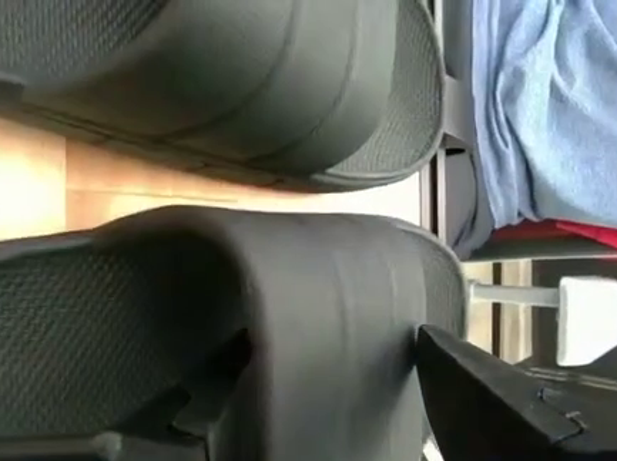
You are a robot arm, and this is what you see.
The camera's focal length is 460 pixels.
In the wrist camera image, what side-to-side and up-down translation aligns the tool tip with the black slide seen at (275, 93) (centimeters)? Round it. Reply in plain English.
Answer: Lining up the fingers on the black slide seen at (275, 93) means moving them 2 cm to the left and 6 cm up.
